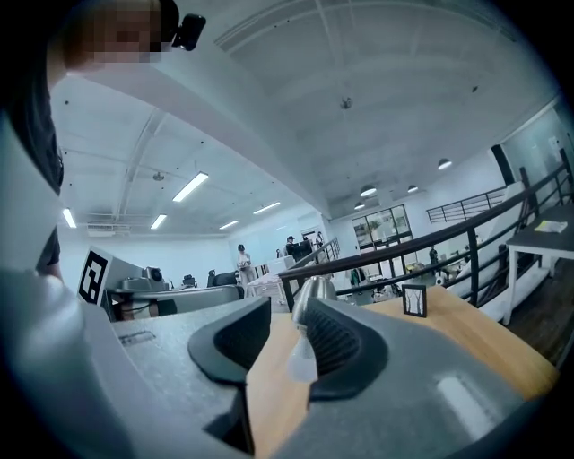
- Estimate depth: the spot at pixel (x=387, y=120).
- ~2.389 m
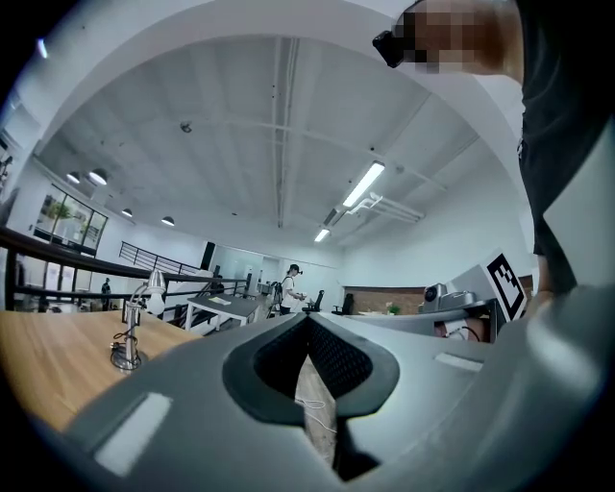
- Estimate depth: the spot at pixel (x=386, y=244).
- ~3.633 m
